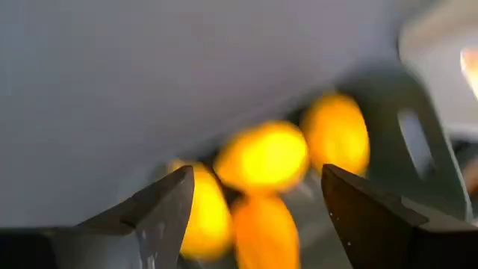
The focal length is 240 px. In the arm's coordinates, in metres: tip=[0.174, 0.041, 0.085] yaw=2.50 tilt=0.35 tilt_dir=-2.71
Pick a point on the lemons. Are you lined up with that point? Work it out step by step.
Lemons: at (261, 156)
Spot straight below the gripper: (239, 156)
Offset right in the image ≈ 0.015 m
Offset up in the image ≈ 0.000 m
Image right, in the arm's axes = (cos(yaw), sin(yaw)) = (cos(2.50), sin(2.50)) = (-0.801, 0.598)
Image up, in the arm's axes = (-sin(yaw), cos(yaw)) = (-0.598, -0.801)
Move = offset right · image right + offset up · image up = 0.015 · (-0.801, 0.598) + 0.000 · (-0.598, -0.801) = (-0.012, 0.009) m
Goal = tip + move = (0.174, 0.041) + (-0.012, 0.009) = (0.162, 0.050) m
Length of the move = √((-0.012)² + 0.009²) = 0.015 m
Lined up (within 0.02 m)? 0.015 < 0.02, so yes
